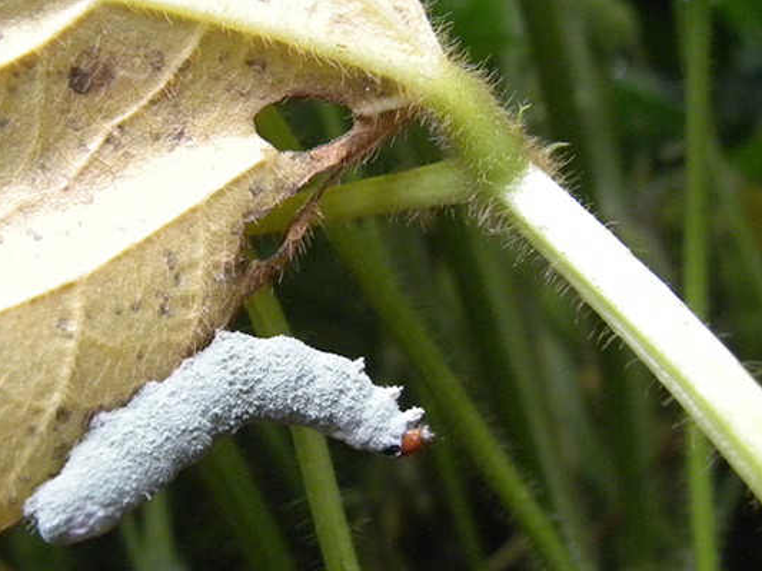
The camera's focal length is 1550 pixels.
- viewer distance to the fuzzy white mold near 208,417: 9 cm.
